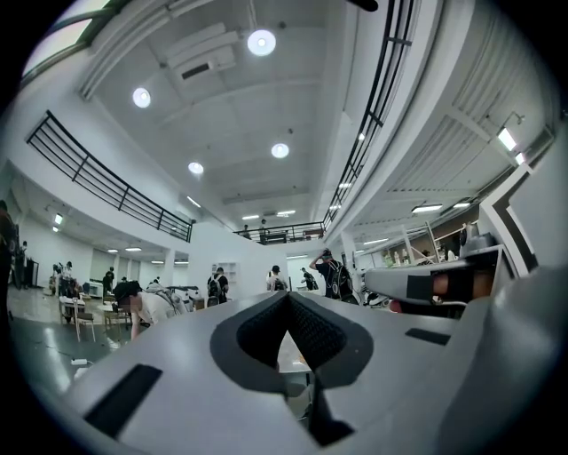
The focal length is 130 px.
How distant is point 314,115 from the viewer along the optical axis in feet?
11.642

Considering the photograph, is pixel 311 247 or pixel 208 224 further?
pixel 311 247

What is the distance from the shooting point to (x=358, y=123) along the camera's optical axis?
8.398 ft

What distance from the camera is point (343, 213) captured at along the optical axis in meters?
3.389

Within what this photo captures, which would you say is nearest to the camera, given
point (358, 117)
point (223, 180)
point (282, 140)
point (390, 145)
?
point (390, 145)

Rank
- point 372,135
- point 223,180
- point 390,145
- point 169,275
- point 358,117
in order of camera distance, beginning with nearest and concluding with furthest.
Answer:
point 390,145 → point 372,135 → point 358,117 → point 169,275 → point 223,180

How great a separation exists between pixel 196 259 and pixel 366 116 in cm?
617.7

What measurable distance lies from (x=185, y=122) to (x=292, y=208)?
6.803 meters

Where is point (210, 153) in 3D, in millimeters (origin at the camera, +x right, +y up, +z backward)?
(-2828, 2703, -4269)

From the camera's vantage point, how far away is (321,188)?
5.735 meters

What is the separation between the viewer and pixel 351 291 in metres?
1.811

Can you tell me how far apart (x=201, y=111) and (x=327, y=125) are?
387.1 centimetres

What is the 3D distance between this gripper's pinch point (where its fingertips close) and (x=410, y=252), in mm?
2146

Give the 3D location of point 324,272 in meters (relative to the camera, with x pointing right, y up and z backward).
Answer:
(0.603, -0.747, -2.019)

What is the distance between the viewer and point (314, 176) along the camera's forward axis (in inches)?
234.99

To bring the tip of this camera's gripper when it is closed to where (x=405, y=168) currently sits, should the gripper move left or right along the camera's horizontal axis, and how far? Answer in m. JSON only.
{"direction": "right", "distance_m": 1.692}

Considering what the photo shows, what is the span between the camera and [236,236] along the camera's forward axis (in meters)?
4.657

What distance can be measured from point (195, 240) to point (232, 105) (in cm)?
471.0

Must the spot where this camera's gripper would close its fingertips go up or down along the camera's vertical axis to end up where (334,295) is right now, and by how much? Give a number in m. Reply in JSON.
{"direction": "down", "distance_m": 0.989}

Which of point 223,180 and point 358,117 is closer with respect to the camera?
point 358,117

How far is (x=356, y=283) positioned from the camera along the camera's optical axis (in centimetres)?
299.8

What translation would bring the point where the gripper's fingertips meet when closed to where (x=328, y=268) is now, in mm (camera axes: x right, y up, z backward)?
(657, -628, -1881)

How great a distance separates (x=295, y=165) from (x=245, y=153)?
2147 mm

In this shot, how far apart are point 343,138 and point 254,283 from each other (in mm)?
5379

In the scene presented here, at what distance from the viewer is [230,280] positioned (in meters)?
4.064

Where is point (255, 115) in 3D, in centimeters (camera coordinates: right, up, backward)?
(-96.7, 342.0, -340.0)
